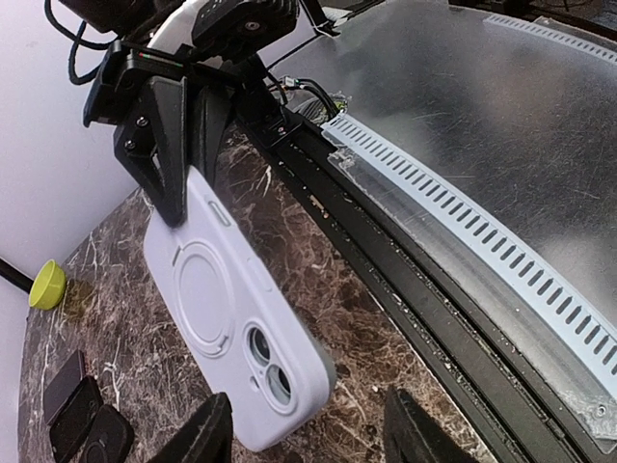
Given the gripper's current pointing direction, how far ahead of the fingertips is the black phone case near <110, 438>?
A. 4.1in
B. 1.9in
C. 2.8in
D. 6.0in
A
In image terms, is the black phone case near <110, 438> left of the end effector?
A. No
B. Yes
B
